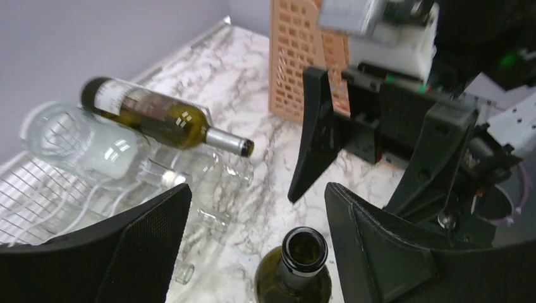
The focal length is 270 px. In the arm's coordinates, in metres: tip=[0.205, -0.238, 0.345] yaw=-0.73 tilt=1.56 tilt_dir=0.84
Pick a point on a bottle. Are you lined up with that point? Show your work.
Bottle: at (162, 117)
Going straight down, the gripper lands: below the picture
Offset right in the picture ≈ -0.146 m
Offset up in the picture ≈ 0.218 m
Picture right, in the arm's axes = (cos(yaw), sin(yaw)) = (cos(-0.73), sin(-0.73)) = (0.745, -0.667)
Picture up, in the arm's axes = (-sin(yaw), cos(yaw)) = (0.667, 0.745)
Move = offset right × picture right + offset up × picture up = -0.146 × (0.745, -0.667) + 0.218 × (0.667, 0.745) = (0.037, 0.260) m
New position = tip + move = (0.205, -0.238) + (0.037, 0.260) = (0.242, 0.022) m
Length of the move = √(0.037² + 0.260²) = 0.263 m
Lined up (within 0.02 m)? 0.263 ≥ 0.02, so no
